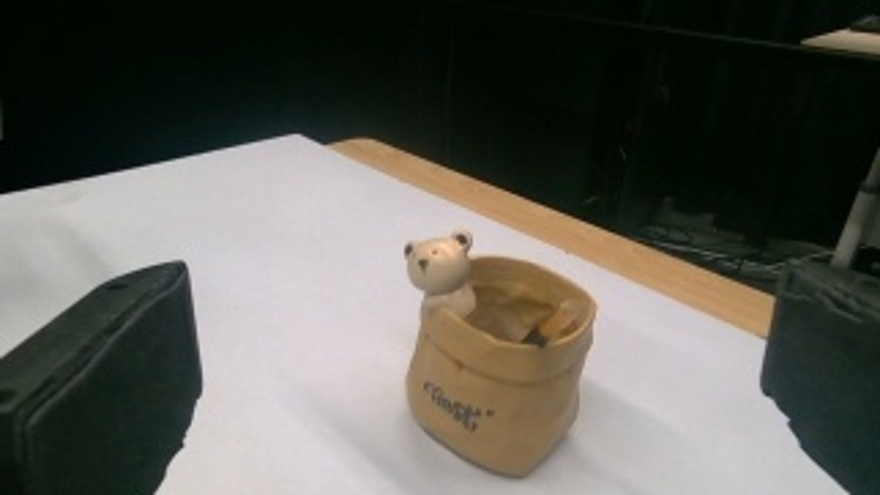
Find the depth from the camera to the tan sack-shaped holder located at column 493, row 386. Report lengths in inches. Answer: 9.9 in
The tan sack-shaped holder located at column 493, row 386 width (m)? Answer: 0.075 m
